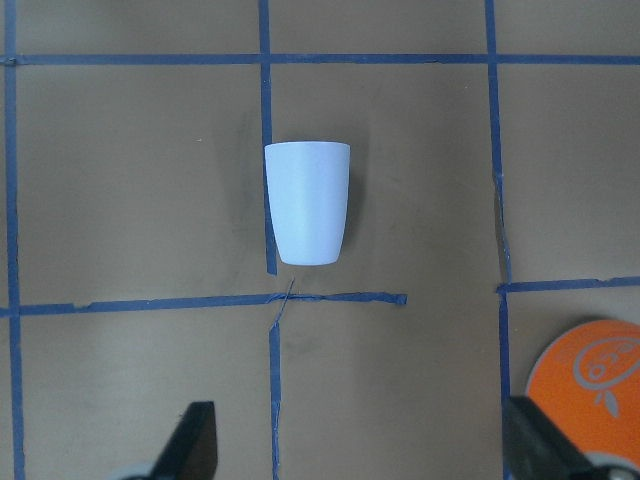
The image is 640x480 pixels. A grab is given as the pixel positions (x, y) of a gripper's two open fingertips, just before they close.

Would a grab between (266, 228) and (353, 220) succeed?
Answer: Yes

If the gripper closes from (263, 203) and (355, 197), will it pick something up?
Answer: Yes

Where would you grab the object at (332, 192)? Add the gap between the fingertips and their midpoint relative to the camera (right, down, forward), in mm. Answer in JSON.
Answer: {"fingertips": [[258, 206], [357, 207]], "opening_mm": 90, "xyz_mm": [-12, -32, 422]}

